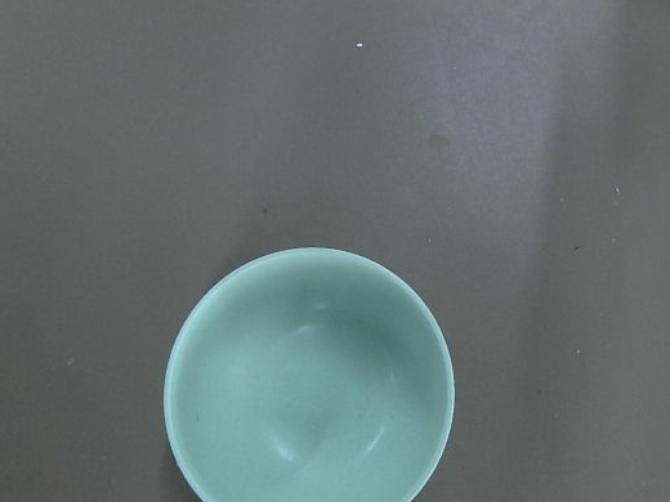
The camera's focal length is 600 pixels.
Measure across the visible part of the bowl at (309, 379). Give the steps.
Actual size: about 13.5 cm
Opposite edges: (164, 397), (452, 397)
Size in pixels = 452 - 164 = 288 px
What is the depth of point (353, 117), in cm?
36.5
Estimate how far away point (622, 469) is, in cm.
32.1
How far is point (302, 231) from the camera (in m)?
0.35
